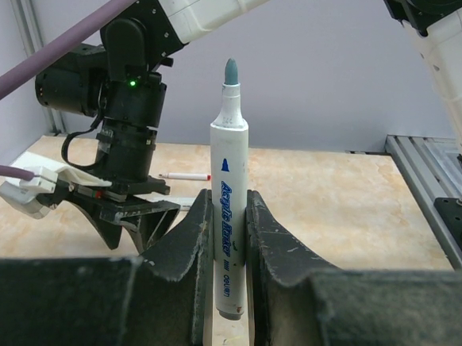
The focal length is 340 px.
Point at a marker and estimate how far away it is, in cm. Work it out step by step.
Location: (229, 125)
Edge pixels: (212, 189), (246, 189)
Apparent span = 246 - 212 = 34 px
True span: about 1.2 cm
Depth = focal length * true span / apparent span = 340 * 1.2 / 34 = 12.0 cm
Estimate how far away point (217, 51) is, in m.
0.67
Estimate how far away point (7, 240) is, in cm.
45.8
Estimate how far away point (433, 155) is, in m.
0.65
